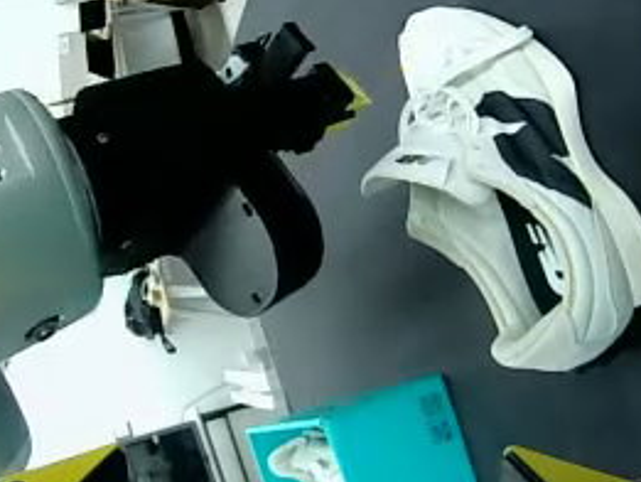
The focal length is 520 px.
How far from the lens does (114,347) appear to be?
10.068 ft

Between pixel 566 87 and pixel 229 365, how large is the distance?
322.2 centimetres

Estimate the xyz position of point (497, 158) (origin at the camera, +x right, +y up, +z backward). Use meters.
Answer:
(0.104, 0.049, -0.292)

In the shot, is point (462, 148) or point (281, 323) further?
point (281, 323)

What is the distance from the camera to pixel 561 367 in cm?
26.9

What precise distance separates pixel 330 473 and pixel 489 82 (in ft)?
1.618

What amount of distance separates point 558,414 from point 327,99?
30.6 cm

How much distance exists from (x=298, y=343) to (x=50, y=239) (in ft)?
2.511

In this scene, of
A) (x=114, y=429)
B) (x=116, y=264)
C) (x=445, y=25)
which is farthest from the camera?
(x=114, y=429)

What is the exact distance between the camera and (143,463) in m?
2.496

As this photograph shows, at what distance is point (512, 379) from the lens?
426mm

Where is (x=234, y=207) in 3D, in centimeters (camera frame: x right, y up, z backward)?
(-3.4, 1.3, -20.3)

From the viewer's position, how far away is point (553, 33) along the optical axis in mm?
320

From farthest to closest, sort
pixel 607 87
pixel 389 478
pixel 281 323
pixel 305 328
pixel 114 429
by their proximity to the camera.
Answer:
1. pixel 114 429
2. pixel 281 323
3. pixel 305 328
4. pixel 389 478
5. pixel 607 87

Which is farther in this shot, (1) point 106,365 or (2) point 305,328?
(1) point 106,365

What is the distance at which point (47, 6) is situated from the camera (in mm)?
3723

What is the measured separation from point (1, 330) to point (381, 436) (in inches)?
15.67

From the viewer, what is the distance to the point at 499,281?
0.318 m

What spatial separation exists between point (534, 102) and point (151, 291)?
9.098 feet

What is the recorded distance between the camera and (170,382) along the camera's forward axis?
312.9 cm

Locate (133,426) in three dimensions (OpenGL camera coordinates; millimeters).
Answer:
(-1163, -1148, -2941)

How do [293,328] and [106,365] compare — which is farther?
[106,365]

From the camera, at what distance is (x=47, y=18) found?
368.4 centimetres
